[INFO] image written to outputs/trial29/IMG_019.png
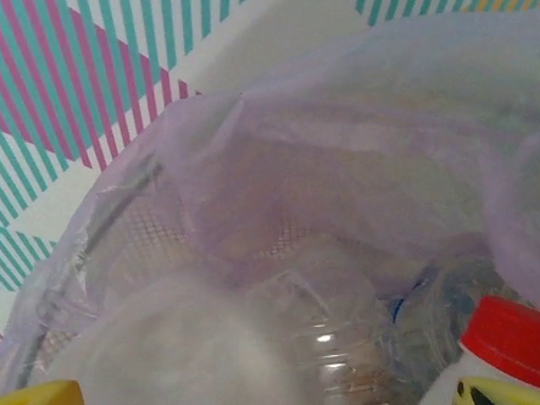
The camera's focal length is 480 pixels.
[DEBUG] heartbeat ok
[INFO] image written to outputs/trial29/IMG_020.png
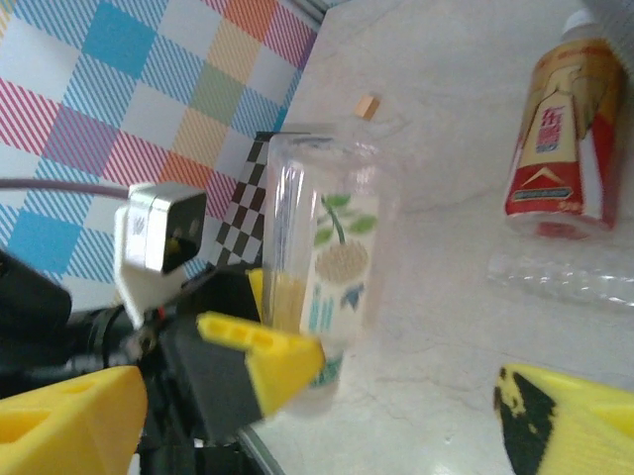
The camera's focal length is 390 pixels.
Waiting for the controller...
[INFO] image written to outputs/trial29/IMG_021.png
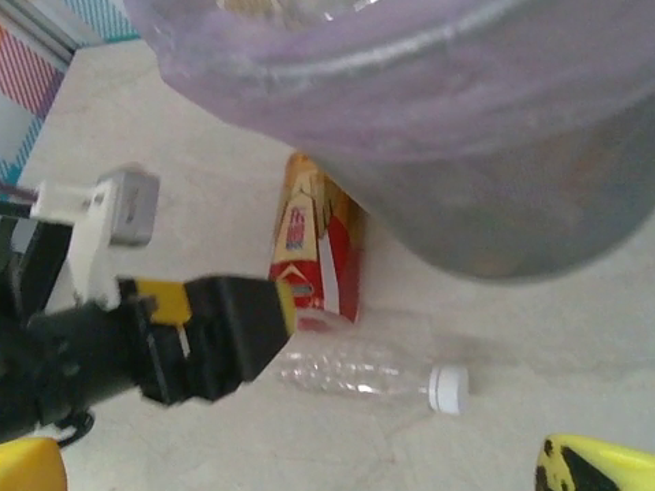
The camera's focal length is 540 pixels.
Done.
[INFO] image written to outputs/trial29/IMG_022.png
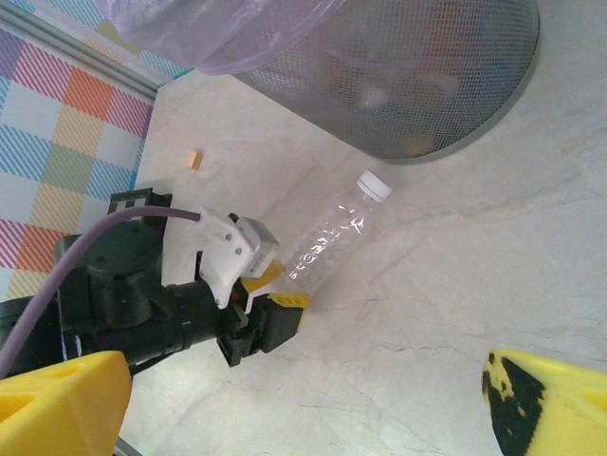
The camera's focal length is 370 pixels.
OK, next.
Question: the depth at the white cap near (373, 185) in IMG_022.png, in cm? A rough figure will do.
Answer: 40

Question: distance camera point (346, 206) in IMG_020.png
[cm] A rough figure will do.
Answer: 17

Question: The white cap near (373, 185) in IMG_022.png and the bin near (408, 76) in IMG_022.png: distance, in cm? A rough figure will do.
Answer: 16

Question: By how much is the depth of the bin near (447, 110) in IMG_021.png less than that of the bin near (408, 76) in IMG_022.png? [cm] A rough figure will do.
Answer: 8

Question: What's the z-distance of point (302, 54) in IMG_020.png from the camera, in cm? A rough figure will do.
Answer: 80

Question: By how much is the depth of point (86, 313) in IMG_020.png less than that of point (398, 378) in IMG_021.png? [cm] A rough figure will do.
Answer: 15

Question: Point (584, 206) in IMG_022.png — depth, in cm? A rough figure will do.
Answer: 28

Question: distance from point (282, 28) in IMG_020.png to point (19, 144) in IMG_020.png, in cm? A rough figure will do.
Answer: 51

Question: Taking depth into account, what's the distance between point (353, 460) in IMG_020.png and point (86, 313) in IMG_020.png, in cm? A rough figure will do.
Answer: 31

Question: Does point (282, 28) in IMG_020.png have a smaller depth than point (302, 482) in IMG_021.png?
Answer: No

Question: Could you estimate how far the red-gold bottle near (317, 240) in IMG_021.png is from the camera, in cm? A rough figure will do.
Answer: 40

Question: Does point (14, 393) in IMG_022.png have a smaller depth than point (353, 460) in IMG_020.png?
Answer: Yes

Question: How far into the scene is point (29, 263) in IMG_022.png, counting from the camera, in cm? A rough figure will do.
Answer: 72

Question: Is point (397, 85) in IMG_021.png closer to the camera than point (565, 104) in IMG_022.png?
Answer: Yes

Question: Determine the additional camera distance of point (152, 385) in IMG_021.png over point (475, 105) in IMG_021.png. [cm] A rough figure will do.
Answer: 11

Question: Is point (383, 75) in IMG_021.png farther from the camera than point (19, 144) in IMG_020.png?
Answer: No

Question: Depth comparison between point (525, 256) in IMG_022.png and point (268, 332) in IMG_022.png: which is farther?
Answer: point (268, 332) in IMG_022.png

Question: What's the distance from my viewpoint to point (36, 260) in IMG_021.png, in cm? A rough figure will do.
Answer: 60

